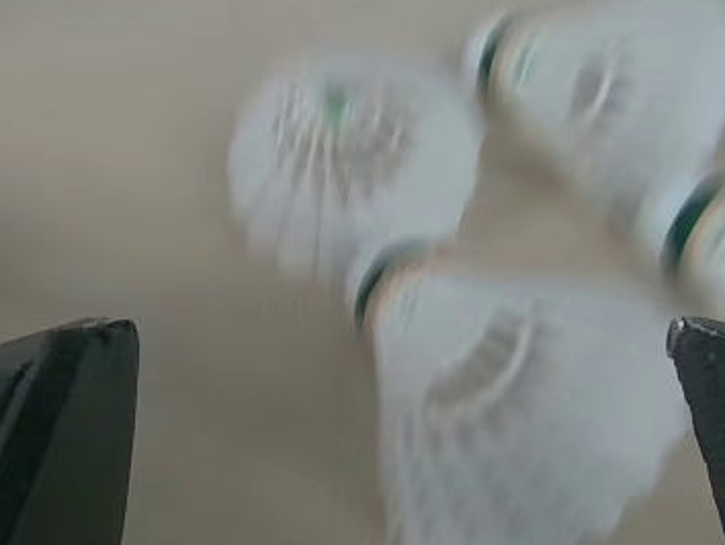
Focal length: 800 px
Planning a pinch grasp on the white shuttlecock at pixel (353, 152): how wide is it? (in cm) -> 7.2
